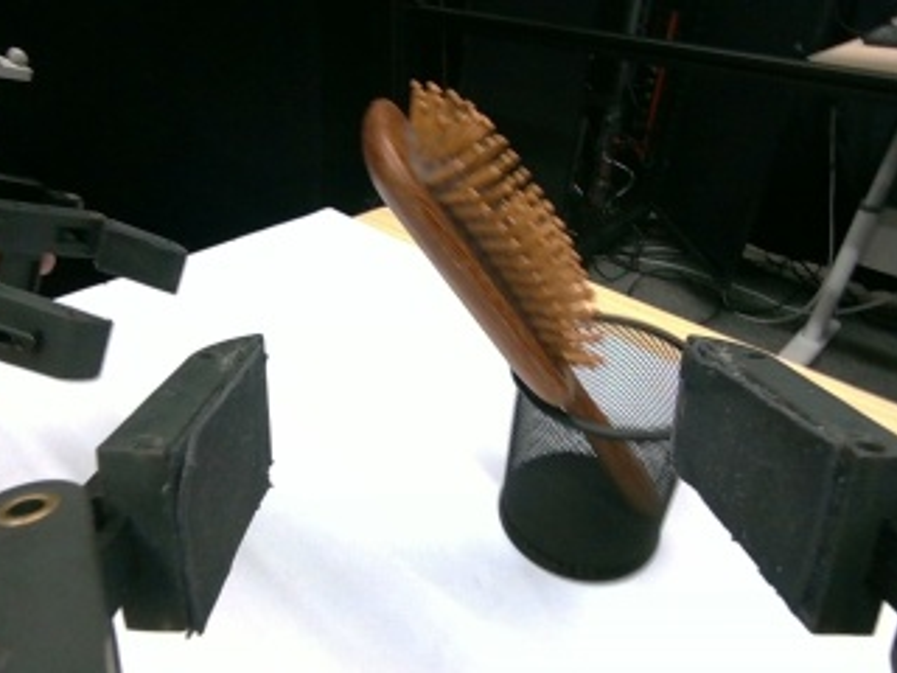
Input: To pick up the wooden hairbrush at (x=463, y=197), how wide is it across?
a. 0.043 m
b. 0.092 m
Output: a.
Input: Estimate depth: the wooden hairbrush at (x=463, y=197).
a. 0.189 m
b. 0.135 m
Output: a.
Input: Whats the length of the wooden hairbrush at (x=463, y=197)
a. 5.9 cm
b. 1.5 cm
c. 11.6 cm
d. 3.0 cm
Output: c.
